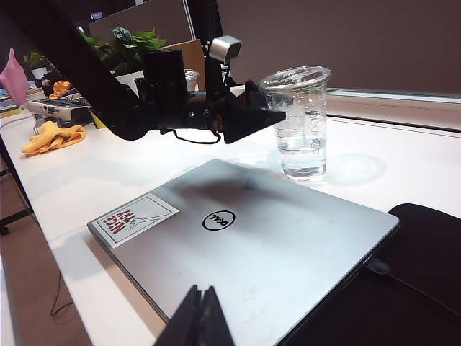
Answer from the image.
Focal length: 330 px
Estimate the left/right move needed to align the gripper with the cup @ (x=295, y=91). Report lengths in centimeters. Return JSON. Positive means right.
Answer: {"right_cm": 7.7}
So how far away from us is the cup @ (x=295, y=91) in this picture? Report lengths in centimeters. Return JSON.
Answer: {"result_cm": 40.2}
